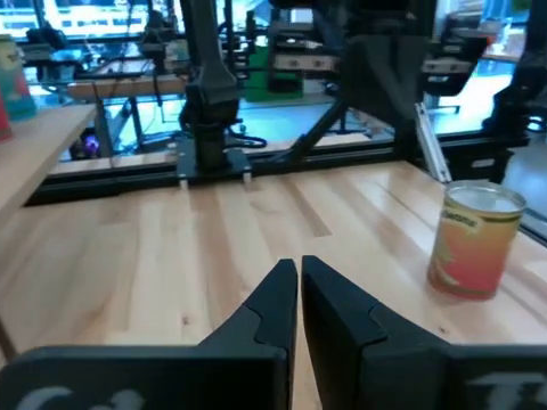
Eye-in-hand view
Estimate the physical length of the can located at (482, 210) from the picture. Give it in meters. Format: JSON -> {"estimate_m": 0.115}
the depth at the can located at (482, 210), in meters? Format: JSON -> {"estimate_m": 0.320}
